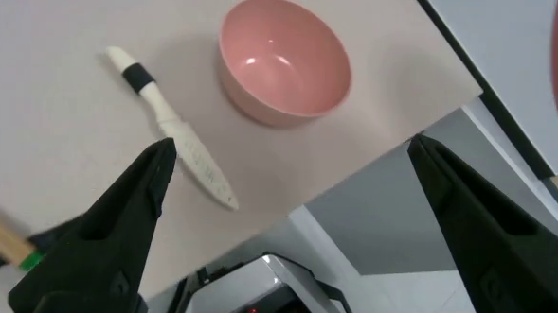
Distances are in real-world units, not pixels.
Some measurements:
If I drew a straight line from the spot at pixel (299, 225) to the spot at pixel (288, 89), how long would it be? The distance is about 84.0 cm.
depth from camera for the spot at pixel (326, 10) I'd estimate 49.5 cm.
what depth is the spot at pixel (299, 225) at That's 114.7 cm.
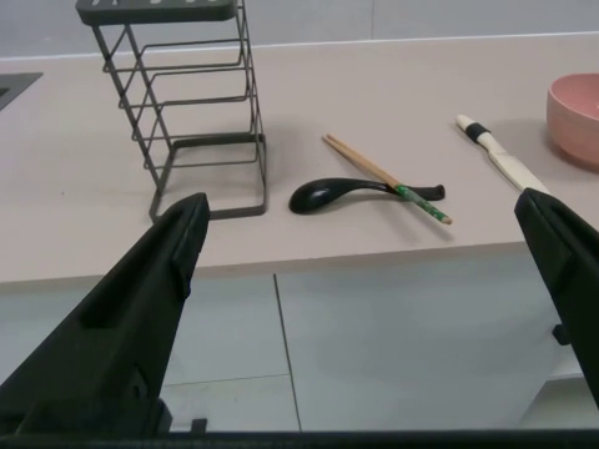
If I drew a straight line from the spot at pixel (33, 311) to the spot at pixel (328, 369), how long would it be? The distance is about 33.1 cm.
depth from camera for the spot at pixel (398, 188) I'd estimate 39.8 cm.
what depth is the spot at pixel (33, 311) at That's 42.2 cm.
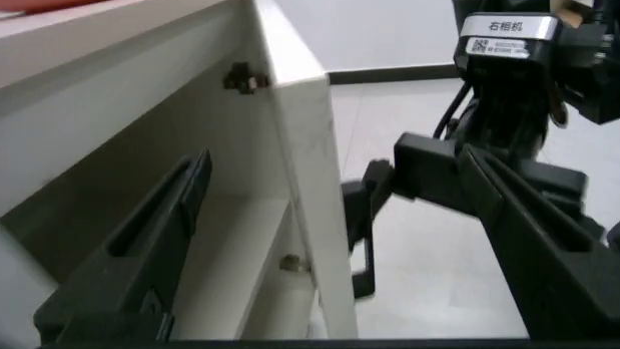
If I drew a straight line from the spot at pixel (74, 44) to the spot at pixel (370, 55), how long would it be? The distance is about 160.3 cm.
depth from camera for the spot at pixel (95, 278) I'd estimate 7.2 cm.
what depth is the spot at pixel (445, 44) at That's 157.8 cm.
